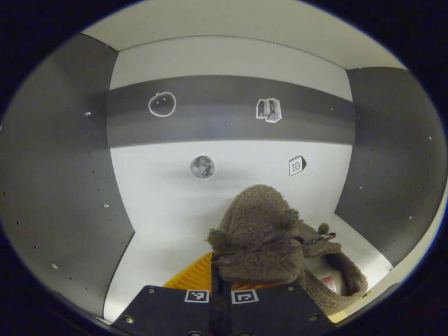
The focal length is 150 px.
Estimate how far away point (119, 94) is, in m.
0.175
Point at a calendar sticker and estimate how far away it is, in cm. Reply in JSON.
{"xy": [296, 165], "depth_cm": 25.5}
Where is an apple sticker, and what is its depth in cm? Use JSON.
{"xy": [162, 104], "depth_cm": 19.4}
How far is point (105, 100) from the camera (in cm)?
17.1
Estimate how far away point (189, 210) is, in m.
0.259
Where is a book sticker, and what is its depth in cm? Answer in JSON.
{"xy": [269, 110], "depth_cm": 21.5}
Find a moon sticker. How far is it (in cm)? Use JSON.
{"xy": [202, 167], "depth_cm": 23.6}
